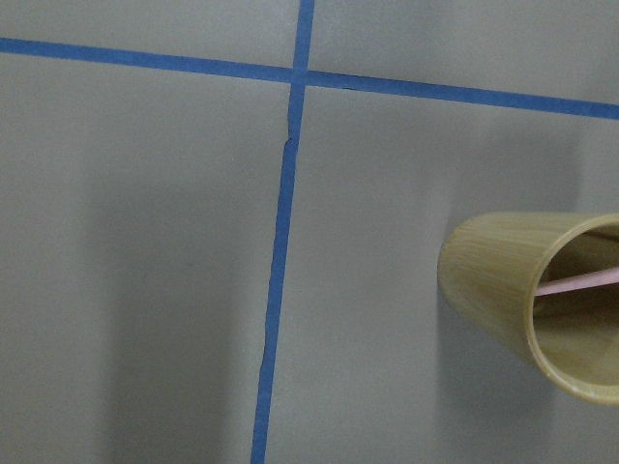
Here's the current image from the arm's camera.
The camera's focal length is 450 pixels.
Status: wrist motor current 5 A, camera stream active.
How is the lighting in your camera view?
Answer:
The lighting is rather dim, with soft shadows on the surface.
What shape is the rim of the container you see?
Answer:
Round
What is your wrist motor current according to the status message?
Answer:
My wrist motor current is 5 A.
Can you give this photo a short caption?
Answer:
A tan cup with a pink stick-like item inside sits on a grey surface marked with blue lines.
Depth-wise, the spot at pixel column 223, row 308 or the pink chopstick at column 579, row 283: which comes first? Answer in a sentence.
Answer:
Weighing the spot at pixel column 223, row 308 against the pink chopstick at column 579, row 283 for camera distance, the nearer is the pink chopstick at column 579, row 283.
